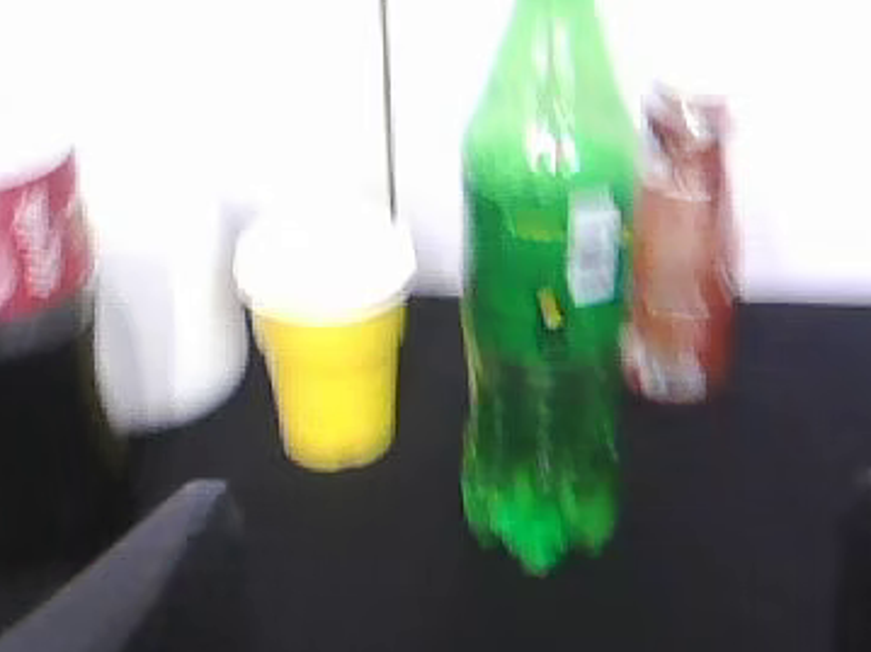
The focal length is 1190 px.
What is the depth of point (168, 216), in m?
0.48
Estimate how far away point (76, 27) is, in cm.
58.1
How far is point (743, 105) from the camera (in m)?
0.60
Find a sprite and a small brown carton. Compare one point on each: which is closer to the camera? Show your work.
Sprite: at (544, 270), depth ≈ 37.1 cm
Small brown carton: at (678, 284), depth ≈ 48.5 cm
Compare the depths: 37.1 < 48.5
Closer: sprite
